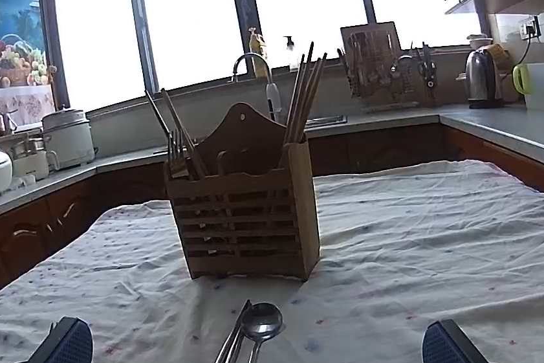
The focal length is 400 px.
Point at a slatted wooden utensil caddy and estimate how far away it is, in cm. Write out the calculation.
Pixel: (240, 223)
Edge pixels: (231, 108), (249, 274)
Apparent size = sqrt((249 - 231)^2 + (274 - 108)^2) = 167 px
Real size ≈ 19.0 cm
Distance = focal length * real size / apparent size = 400 * 19.0 / 167 = 45.5 cm
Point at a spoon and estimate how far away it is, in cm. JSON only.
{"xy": [262, 322], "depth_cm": 31.6}
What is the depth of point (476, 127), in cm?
90.6
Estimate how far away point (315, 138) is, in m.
1.444
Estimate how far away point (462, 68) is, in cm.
167.2
